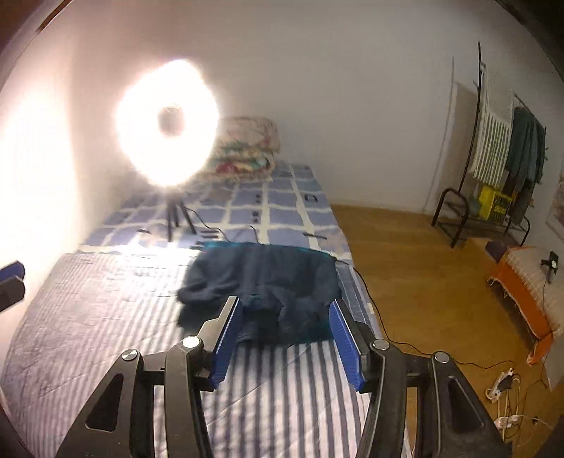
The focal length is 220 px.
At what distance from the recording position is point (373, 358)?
7.3 cm

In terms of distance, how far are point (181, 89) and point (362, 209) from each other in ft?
4.820

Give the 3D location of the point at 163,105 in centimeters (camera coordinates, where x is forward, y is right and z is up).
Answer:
(41.7, -31.6, 36.1)

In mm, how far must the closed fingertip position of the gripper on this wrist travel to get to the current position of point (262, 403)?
245

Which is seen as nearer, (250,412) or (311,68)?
(250,412)

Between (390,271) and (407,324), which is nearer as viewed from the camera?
(407,324)

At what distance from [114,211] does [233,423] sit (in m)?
0.933

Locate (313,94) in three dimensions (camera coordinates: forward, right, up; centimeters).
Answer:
(124.0, 21.0, 102.8)

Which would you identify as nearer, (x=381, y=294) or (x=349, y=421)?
(x=349, y=421)

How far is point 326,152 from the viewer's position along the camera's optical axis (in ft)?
4.846

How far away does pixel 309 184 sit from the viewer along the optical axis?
1.066m

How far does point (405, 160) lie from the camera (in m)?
1.541

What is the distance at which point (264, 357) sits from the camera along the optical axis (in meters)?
0.326

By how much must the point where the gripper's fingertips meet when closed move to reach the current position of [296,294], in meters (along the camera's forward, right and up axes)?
(0.253, 0.023, -0.059)

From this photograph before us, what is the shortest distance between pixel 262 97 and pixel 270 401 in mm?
1557

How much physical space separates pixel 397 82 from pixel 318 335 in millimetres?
1861

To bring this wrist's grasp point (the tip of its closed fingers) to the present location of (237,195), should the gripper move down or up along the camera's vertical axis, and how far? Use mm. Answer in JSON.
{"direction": "up", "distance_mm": 236}

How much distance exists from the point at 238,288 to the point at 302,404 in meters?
0.230

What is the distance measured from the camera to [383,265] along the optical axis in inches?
41.11

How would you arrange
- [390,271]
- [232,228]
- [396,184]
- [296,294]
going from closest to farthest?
[296,294] < [232,228] < [390,271] < [396,184]

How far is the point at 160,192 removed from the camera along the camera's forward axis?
2.915 feet

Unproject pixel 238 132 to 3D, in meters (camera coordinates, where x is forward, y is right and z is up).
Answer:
(0.874, -0.204, 0.495)

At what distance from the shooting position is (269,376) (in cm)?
29.7

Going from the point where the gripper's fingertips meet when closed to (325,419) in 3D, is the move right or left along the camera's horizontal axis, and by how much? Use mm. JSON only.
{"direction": "right", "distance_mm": 62}

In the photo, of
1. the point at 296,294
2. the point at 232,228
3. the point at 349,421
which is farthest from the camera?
the point at 232,228

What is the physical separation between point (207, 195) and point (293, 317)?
0.711 meters

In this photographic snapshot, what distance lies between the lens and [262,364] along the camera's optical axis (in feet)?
1.032
